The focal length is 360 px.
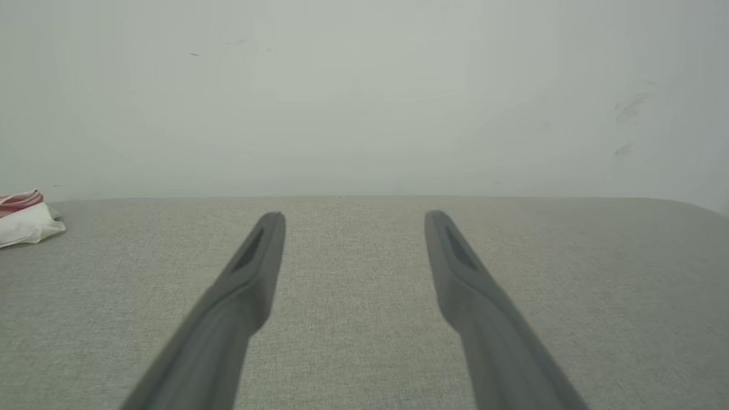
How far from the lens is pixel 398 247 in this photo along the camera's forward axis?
0.369m

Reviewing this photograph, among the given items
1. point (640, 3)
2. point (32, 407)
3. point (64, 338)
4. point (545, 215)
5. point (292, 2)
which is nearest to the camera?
point (32, 407)

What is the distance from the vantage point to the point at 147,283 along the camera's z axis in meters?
0.300

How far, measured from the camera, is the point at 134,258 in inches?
12.96

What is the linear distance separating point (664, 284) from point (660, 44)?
1.877ft

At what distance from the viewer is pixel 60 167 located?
59.6 centimetres

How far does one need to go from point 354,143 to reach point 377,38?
182 mm

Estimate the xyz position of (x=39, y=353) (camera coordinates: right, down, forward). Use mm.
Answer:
(-219, 101, 233)

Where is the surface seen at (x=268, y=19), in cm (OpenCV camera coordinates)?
(-14.8, -28.8, 54.2)

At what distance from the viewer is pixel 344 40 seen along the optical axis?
572 millimetres

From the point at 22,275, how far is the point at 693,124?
1145mm

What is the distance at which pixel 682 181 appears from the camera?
81.4 centimetres

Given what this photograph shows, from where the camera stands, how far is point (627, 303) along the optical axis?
31.2cm

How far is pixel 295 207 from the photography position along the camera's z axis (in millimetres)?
450

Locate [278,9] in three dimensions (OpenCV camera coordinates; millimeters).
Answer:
(-133, -301, 538)

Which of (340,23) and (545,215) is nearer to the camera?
(545,215)

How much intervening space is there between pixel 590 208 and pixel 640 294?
0.673ft

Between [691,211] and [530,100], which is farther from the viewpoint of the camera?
[530,100]

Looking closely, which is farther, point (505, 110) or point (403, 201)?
point (505, 110)

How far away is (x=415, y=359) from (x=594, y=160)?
708mm

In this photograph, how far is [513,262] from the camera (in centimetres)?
35.8

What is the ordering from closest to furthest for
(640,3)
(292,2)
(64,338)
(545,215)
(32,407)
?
(32,407) < (64,338) < (545,215) < (292,2) < (640,3)

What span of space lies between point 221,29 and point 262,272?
57.3 centimetres
